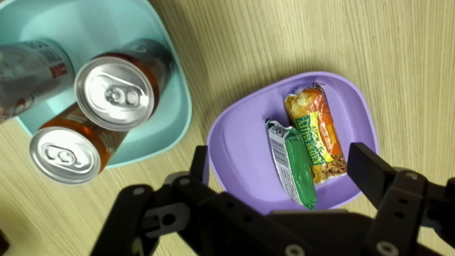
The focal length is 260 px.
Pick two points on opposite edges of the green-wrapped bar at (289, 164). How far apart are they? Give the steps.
Actual span ≈ 4.4 cm
Edge pixels: (275, 168), (309, 159)
Span in pixels = √((309 - 275)² + (168 - 159)²) = 35 px
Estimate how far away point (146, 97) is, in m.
0.191
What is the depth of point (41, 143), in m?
0.198
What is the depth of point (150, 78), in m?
0.190
